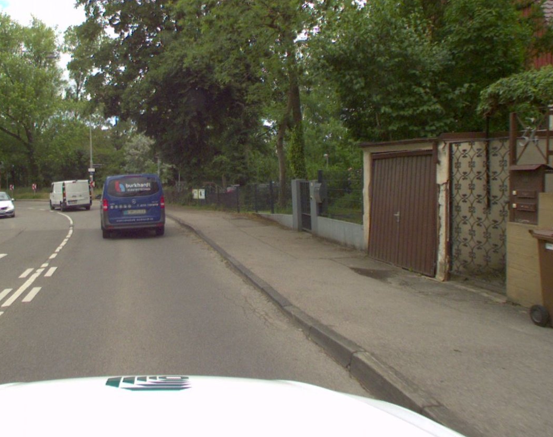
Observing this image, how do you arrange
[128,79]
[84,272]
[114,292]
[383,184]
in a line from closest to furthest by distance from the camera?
[114,292], [84,272], [383,184], [128,79]

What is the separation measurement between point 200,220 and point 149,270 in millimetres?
8661

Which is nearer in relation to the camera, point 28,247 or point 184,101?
point 28,247

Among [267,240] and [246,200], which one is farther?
[246,200]

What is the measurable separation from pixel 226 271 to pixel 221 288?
1354 mm

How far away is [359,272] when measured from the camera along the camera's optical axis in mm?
8652

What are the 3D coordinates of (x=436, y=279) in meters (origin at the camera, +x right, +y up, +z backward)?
(2.12, -0.84, -8.27)

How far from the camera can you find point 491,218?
8.14m

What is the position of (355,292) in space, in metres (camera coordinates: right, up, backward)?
(0.90, -0.92, -7.13)

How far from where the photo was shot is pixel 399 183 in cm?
935

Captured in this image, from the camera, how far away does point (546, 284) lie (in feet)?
18.6

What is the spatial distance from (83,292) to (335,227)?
6425 mm

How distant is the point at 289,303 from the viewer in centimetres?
643

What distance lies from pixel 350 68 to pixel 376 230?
3.00 meters

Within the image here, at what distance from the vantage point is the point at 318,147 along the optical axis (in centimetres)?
6562

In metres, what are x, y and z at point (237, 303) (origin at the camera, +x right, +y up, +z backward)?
(-0.56, -1.06, -6.59)

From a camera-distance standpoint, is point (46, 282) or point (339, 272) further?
point (339, 272)

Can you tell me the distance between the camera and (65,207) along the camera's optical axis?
29.3m

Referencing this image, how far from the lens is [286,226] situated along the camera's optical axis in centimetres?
1538

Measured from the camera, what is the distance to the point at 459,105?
1058cm

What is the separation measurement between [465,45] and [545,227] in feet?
18.4

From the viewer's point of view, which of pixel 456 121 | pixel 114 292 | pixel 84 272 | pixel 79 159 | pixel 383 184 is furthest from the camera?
pixel 79 159

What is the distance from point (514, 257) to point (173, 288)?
165 inches
